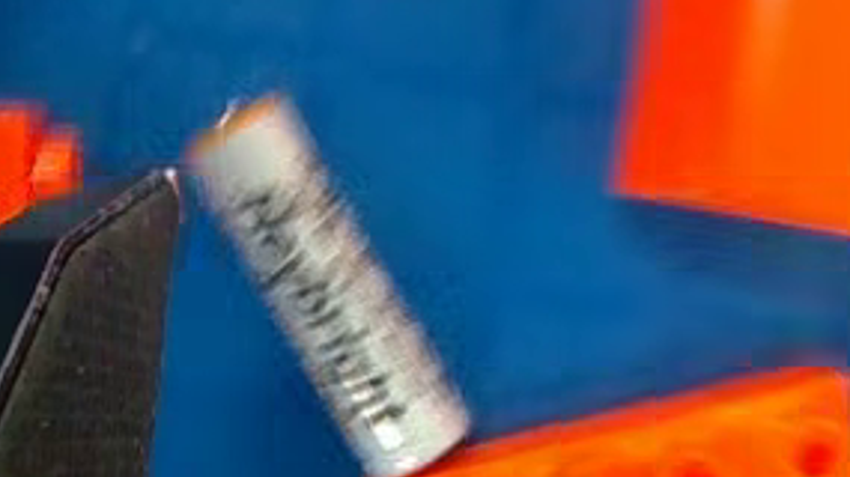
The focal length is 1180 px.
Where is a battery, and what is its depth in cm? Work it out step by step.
Pixel: (386, 389)
Edges: (227, 114), (428, 462)
Size in the image = sqrt((428 - 227)**2 + (462 - 114)**2) = 402 px
Real size ~ 4.4 cm
Depth = focal length * real size / size in the image = 1180 * 4.4 / 402 = 12.9 cm
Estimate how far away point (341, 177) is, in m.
0.14
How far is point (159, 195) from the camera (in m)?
0.10
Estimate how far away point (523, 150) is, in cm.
13.8
